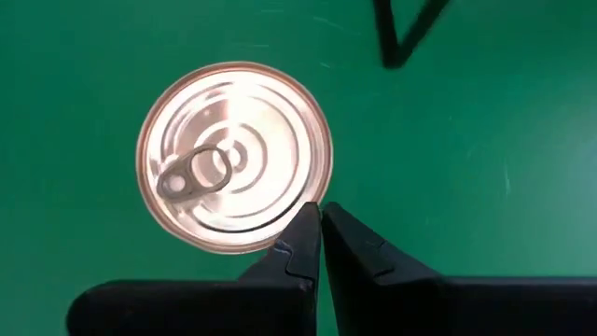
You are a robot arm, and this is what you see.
Question: Tell me how far into the scene the pull-tab tin at pixel (x=270, y=168) sits, measured from the camera.
A: 45 centimetres B: 15 centimetres C: 26 centimetres D: 79 centimetres
Answer: B

Question: Could you estimate how far point (x=450, y=156) is from the camera?
A: 18 centimetres B: 6 centimetres C: 10 centimetres D: 32 centimetres
Answer: A

Question: Which of these is closer to the viewer: point (x=220, y=159) or point (x=54, y=175)?
A: point (x=54, y=175) B: point (x=220, y=159)
Answer: B

Question: For this image, determine the depth of the pull-tab lid at pixel (x=233, y=156).
A: 14 centimetres B: 137 centimetres C: 30 centimetres D: 65 centimetres
Answer: A

Question: please estimate depth for point (x=87, y=261)
A: 65 centimetres B: 9 centimetres C: 33 centimetres D: 17 centimetres
Answer: D

